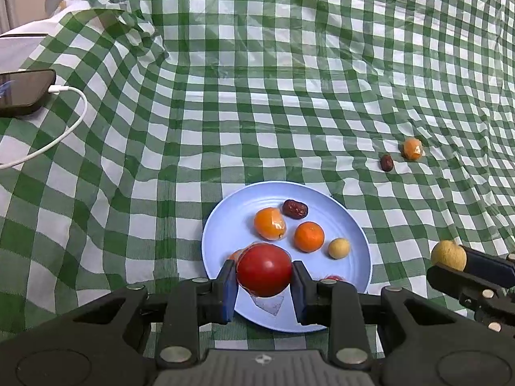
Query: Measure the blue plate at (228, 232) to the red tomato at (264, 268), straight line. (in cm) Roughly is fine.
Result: 22 cm.
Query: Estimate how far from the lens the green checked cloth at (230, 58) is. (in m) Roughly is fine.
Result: 0.58 m.
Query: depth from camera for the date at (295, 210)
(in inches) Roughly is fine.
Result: 15 in.
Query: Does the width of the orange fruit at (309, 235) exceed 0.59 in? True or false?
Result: True.
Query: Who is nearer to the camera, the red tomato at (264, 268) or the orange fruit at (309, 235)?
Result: The red tomato.
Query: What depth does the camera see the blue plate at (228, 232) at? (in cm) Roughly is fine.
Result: 35 cm.
